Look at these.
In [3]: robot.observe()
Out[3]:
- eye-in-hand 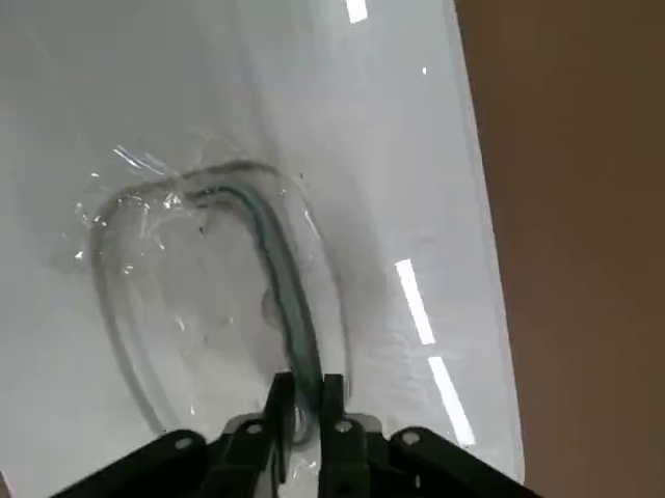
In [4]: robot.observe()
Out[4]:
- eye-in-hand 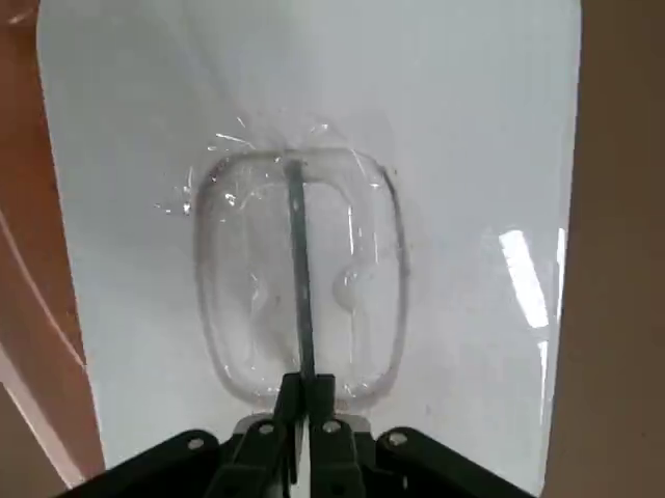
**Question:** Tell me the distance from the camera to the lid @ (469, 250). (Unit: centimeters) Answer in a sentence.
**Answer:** That's 17.2 centimeters.

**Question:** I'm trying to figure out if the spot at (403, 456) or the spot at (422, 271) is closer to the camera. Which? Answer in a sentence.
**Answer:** The spot at (403, 456) is closest.

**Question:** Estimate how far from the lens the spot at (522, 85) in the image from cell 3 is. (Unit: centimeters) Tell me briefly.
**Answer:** Approximately 15.9 centimeters.

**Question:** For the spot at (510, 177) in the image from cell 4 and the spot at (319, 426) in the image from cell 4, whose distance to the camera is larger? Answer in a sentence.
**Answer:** The spot at (510, 177) in the image from cell 4 is further.

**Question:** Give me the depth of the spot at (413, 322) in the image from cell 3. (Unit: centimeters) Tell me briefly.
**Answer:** Somewhere near 17.2 centimeters.

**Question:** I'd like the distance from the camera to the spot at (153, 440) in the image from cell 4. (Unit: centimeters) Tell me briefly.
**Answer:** 18.6 centimeters, roughly.

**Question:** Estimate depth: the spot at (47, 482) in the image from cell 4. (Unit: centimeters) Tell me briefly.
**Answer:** Estimated at 21.7 centimeters.

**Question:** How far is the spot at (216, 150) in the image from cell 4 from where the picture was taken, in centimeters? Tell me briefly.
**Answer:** 16.2 centimeters from the camera.

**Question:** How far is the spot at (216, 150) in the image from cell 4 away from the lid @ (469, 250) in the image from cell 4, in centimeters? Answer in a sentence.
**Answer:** It's about 11.3 centimeters.

